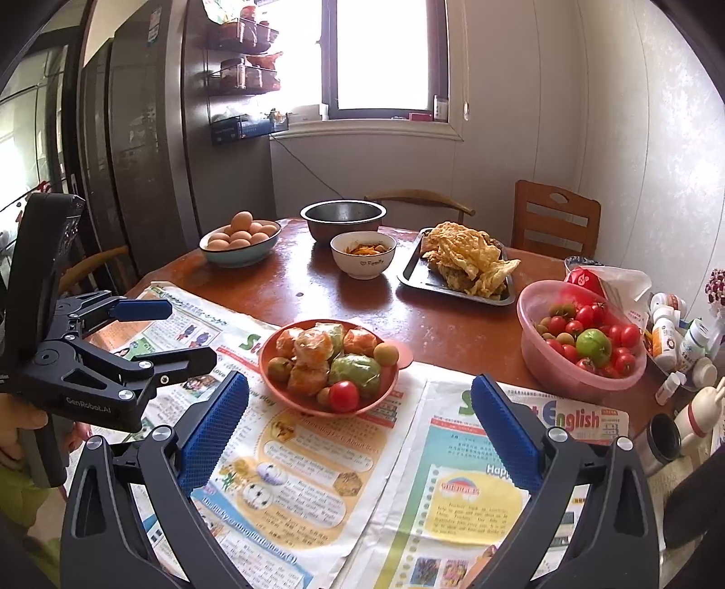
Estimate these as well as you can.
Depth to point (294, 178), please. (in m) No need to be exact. 1.26
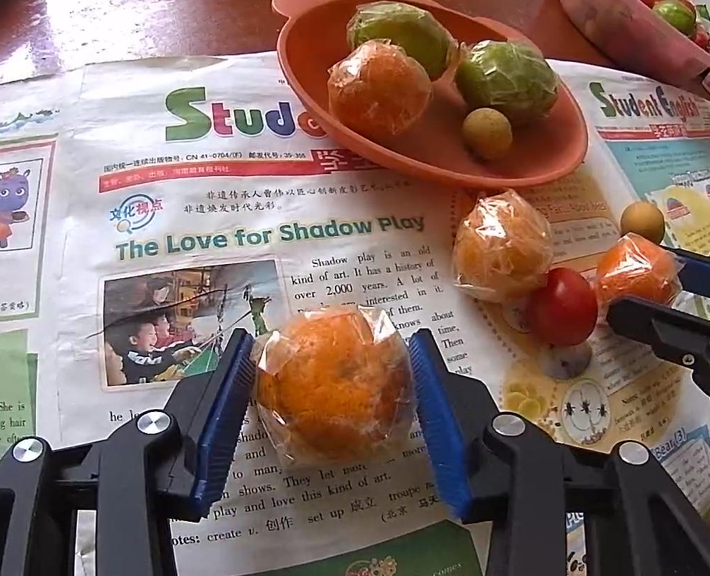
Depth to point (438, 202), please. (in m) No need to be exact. 0.17
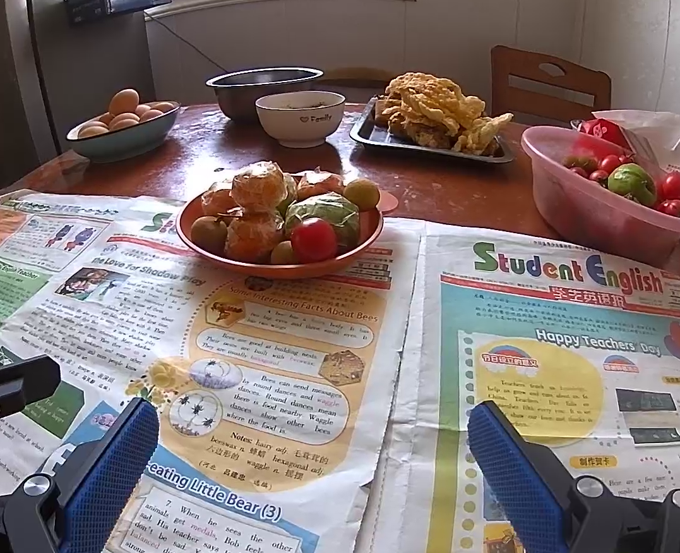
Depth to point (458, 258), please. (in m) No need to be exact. 0.28
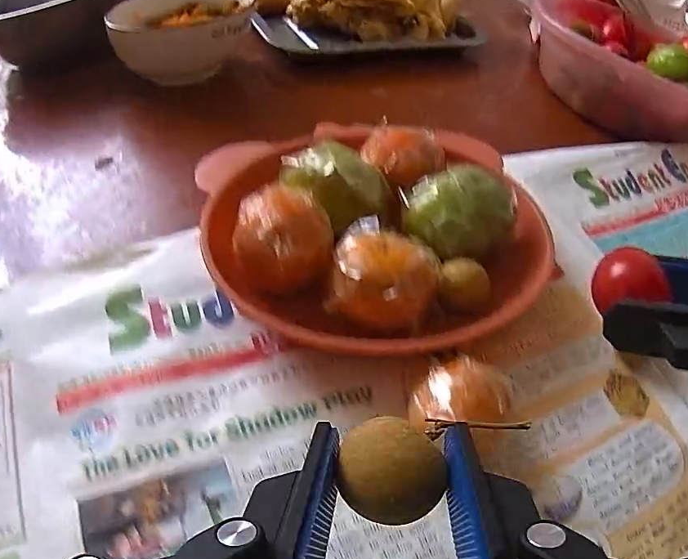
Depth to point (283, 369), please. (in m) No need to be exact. 0.19
